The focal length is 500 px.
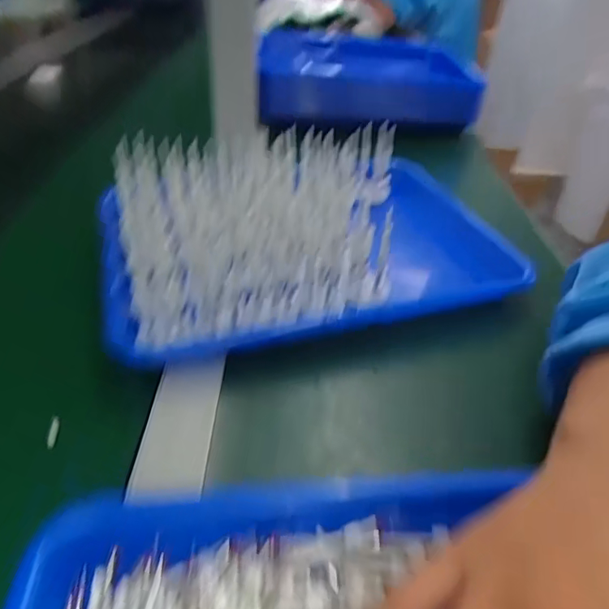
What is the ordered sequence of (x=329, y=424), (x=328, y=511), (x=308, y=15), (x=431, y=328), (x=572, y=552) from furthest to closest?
(x=308, y=15), (x=431, y=328), (x=329, y=424), (x=328, y=511), (x=572, y=552)

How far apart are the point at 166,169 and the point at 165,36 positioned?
1.123m

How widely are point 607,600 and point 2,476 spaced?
2.750 feet

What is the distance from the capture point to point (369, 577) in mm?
228

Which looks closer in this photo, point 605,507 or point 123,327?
point 605,507

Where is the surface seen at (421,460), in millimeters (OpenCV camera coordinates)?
(72, 95, 302)

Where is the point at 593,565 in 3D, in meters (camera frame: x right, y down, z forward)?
(0.098, 0.089, 0.168)

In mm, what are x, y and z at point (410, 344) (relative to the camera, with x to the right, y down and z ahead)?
(79, 30, 367)

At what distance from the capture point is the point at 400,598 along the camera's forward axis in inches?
7.23

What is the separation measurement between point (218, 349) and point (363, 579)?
161mm

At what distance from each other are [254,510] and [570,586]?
0.443 feet

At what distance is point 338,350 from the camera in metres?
0.353

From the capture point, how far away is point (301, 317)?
1.175ft

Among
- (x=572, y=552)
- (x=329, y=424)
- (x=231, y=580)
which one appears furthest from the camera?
(x=329, y=424)

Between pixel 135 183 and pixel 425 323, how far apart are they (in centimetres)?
27.0

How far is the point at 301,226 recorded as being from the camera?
44.8cm

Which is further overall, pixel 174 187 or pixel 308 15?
pixel 308 15

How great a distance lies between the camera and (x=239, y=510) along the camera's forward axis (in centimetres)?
23.7

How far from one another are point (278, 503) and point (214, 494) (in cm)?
3.2

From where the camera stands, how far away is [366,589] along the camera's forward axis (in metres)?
0.224

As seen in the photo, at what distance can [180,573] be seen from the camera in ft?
0.721

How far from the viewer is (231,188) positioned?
0.438 meters

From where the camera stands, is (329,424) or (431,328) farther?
(431,328)
